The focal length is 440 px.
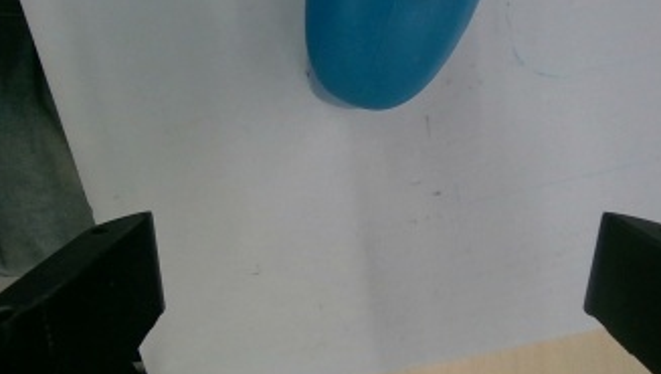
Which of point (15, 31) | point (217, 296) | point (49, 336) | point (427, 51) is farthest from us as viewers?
point (15, 31)

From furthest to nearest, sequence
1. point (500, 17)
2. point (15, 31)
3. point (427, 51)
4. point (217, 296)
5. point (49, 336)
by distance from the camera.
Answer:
point (15, 31) > point (217, 296) > point (500, 17) > point (427, 51) > point (49, 336)

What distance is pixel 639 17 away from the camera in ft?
0.94

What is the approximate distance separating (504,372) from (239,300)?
225 mm

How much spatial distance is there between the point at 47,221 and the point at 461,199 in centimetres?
36.1

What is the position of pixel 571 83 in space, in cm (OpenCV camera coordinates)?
(16.1, -6.9, 29.5)

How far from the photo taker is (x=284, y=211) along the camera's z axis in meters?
0.30

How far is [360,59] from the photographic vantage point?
134 mm

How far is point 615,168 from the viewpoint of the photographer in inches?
12.07

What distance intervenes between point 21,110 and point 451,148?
0.37m

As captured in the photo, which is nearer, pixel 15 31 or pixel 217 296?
pixel 217 296

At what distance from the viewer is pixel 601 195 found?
0.31 metres

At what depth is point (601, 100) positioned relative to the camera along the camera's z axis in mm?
297

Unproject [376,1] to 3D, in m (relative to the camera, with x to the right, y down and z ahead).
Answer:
(0.013, -0.050, 0.120)

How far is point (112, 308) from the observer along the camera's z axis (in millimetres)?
77

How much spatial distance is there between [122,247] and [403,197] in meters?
0.24

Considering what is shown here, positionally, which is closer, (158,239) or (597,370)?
(158,239)

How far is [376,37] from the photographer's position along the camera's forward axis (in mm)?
127

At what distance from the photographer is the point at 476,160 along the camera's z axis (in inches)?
11.90

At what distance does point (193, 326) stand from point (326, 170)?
15.0 cm

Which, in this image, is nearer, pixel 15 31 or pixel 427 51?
pixel 427 51

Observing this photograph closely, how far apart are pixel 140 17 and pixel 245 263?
0.17 metres

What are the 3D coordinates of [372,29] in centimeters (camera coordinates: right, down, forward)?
(1.2, -4.4, 12.5)
